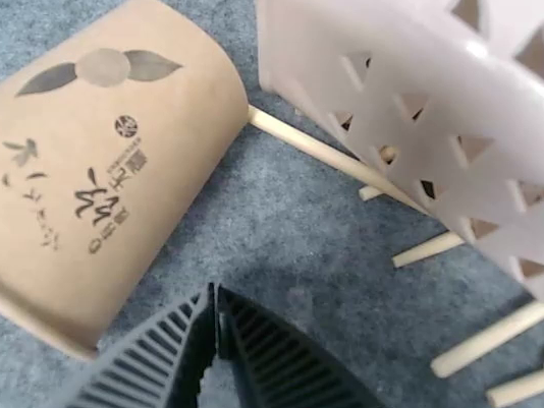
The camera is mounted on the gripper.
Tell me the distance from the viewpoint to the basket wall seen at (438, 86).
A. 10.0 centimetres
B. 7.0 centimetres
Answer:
A
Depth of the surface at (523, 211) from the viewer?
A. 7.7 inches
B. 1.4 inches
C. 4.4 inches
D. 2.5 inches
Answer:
C
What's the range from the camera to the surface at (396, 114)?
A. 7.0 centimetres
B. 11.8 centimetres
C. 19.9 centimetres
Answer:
B
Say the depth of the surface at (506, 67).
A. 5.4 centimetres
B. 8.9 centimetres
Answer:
B
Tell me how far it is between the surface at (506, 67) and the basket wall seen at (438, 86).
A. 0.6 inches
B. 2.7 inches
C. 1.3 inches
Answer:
A
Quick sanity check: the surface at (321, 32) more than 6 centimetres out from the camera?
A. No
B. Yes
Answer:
B
